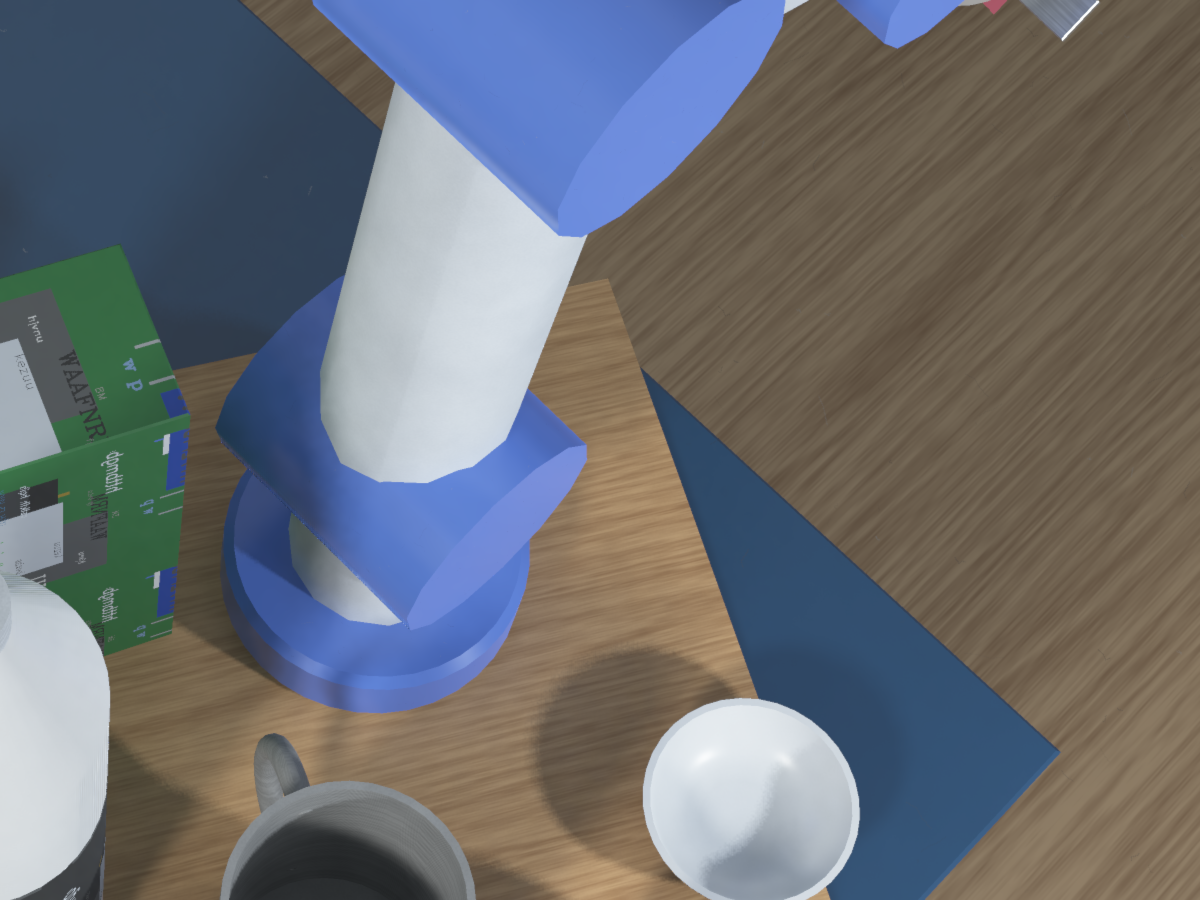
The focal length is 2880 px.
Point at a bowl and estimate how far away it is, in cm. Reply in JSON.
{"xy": [750, 802], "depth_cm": 116.3}
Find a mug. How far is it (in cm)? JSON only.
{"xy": [339, 841], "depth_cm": 107.8}
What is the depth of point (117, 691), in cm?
114.3
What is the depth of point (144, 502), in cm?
102.6
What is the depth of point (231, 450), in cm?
107.4
